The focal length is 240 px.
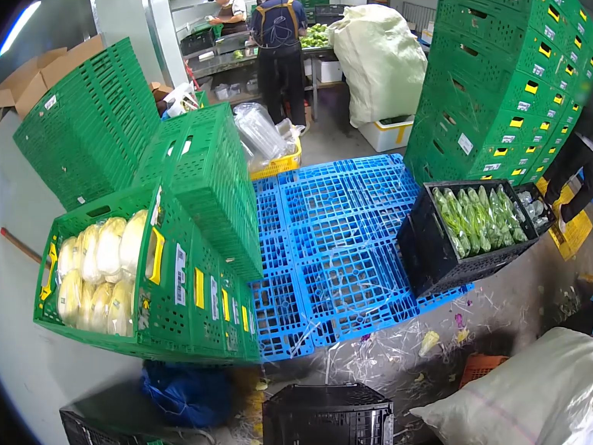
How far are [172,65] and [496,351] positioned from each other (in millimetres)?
3053

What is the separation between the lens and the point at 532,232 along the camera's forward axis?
2.371 ft

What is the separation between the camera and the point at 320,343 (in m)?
1.04

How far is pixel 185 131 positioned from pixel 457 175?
138.4 centimetres

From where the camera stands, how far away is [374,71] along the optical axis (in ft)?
4.55

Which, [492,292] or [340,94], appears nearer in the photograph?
[492,292]

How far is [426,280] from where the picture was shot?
37.08 inches

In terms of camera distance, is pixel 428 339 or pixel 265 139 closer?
pixel 428 339

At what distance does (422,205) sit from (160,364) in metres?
1.62

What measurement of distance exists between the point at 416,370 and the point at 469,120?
4.464ft

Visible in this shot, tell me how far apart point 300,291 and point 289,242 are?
0.971 feet

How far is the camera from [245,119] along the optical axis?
4.441ft

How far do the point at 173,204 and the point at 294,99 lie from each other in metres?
1.50

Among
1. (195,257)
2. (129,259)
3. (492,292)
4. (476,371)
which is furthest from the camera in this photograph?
(492,292)

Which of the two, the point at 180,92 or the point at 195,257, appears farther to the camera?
the point at 180,92

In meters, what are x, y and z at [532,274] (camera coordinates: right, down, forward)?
(1.889, 0.449, 1.137)

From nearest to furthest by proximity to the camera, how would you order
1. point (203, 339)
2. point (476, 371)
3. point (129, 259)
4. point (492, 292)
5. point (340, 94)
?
point (129, 259) < point (203, 339) < point (476, 371) < point (492, 292) < point (340, 94)

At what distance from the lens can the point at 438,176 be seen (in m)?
1.24

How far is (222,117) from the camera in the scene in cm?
91.2

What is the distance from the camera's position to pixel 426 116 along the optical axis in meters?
1.19

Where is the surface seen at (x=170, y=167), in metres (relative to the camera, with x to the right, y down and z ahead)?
(-0.484, -0.202, 0.786)

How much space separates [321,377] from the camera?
104.1 centimetres

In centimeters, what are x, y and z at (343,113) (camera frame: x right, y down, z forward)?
(42.7, -101.6, 200.3)
